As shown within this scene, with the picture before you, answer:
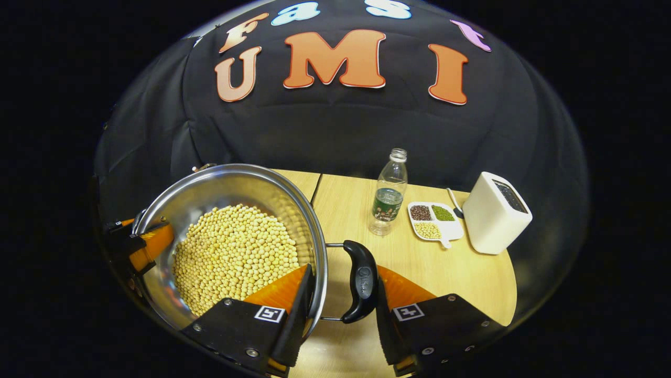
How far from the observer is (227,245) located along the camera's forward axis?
0.557ft

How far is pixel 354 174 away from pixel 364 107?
329 mm

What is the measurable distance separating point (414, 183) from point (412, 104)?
0.38m

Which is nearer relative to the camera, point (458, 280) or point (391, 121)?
point (458, 280)

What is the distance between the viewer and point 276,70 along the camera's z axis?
1.439 feet

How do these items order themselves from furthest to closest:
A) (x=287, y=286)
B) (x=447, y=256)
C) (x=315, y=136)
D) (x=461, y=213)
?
(x=315, y=136)
(x=461, y=213)
(x=447, y=256)
(x=287, y=286)

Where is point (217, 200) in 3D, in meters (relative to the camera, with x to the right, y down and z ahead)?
(-0.175, 0.012, 0.202)

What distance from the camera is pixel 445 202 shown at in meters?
0.51

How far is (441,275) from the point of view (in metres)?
0.28

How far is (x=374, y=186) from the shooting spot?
1.948ft

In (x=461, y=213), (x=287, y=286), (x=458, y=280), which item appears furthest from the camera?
(x=461, y=213)

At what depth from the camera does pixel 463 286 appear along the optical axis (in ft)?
0.77

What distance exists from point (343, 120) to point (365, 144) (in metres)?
0.14

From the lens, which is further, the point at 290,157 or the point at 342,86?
the point at 290,157

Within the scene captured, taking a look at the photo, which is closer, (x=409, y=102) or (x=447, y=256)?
(x=447, y=256)

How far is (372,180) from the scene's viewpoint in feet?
2.06

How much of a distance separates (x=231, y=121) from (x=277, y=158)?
0.32m

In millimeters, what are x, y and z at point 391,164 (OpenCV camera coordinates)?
(103, -62, 304)

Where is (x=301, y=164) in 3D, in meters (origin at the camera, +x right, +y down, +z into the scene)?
(-0.163, -0.147, 0.743)

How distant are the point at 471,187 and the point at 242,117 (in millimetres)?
1121

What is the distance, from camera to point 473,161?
1.798 feet

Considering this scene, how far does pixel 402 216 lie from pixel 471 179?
48.4 cm

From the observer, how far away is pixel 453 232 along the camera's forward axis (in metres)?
0.36
